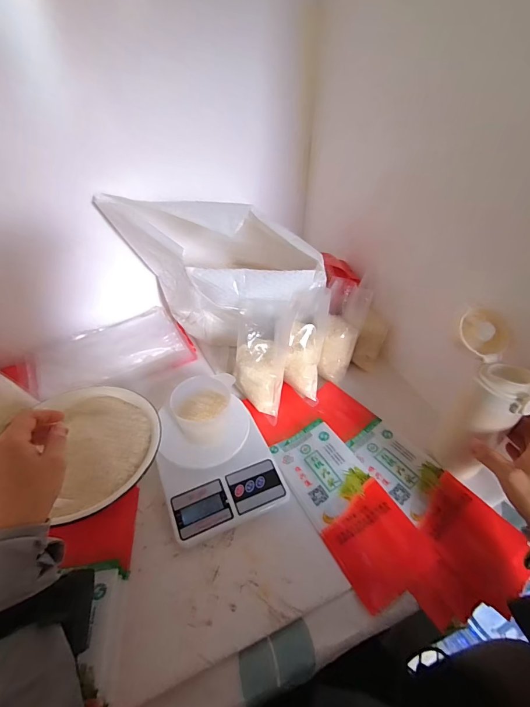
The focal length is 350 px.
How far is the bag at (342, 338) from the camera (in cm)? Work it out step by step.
Edges: (352, 286), (336, 384)
Actual size ≈ 17.2 cm
Size in pixels = √((352 - 336)² + (384 - 286)²) = 99 px
Depth = focal length × actual size / size in pixels = 350 × 17.2 / 99 = 60.8 cm
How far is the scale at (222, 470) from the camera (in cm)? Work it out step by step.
Edges: (166, 407), (222, 531)
Actual size ≈ 19.4 cm
Size in pixels = √((222 - 166)² + (531 - 407)²) = 136 px
Depth = focal length × actual size / size in pixels = 350 × 19.4 / 136 = 49.9 cm
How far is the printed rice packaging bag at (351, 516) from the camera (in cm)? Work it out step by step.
Edges: (320, 394), (438, 616)
Actual size ≈ 35.3 cm
Size in pixels = √((438 - 320)² + (616 - 394)²) = 251 px
Depth = focal length × actual size / size in pixels = 350 × 35.3 / 251 = 49.2 cm
